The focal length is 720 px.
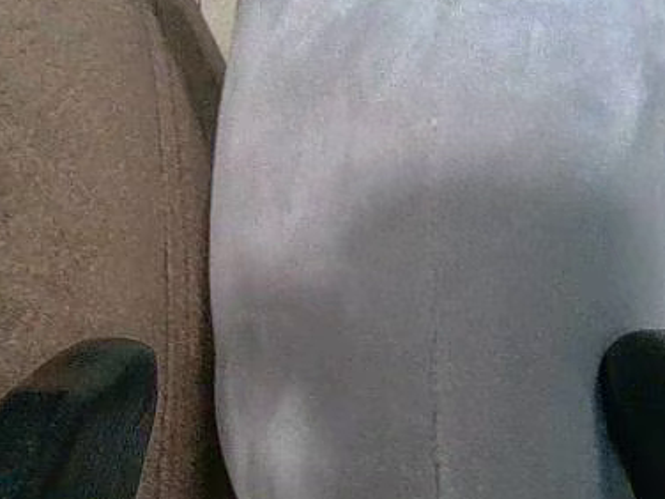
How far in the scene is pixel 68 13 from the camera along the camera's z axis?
182mm

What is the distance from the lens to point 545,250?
0.097 meters

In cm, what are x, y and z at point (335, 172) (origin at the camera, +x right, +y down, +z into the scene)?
(0.0, -1.1, 10.8)

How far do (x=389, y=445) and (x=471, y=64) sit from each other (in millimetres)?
55

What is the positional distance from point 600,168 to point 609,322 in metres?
0.022

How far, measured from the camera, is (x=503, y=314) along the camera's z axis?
93mm

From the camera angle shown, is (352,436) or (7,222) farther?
(7,222)

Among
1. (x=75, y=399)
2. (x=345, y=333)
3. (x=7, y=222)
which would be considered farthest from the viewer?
(x=7, y=222)

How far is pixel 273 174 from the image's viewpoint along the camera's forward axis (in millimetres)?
118

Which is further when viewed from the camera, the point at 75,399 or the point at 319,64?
the point at 319,64

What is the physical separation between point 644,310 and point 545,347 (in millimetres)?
19

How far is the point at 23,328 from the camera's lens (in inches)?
5.09

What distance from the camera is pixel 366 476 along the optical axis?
0.300ft

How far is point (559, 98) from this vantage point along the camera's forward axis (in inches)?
4.11

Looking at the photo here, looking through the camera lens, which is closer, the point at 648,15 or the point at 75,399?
the point at 75,399

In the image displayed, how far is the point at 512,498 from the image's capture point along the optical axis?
3.45 inches

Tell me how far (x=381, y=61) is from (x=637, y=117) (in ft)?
0.129

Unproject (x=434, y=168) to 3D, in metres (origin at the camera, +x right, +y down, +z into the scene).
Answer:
(0.014, -0.011, 0.098)

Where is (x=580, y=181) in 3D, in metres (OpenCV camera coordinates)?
(0.035, -0.009, 0.101)

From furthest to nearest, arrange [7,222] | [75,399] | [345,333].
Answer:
[7,222]
[345,333]
[75,399]

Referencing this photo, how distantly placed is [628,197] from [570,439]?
36mm

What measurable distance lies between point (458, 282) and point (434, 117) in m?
0.024

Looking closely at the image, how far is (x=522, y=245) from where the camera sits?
0.096 m
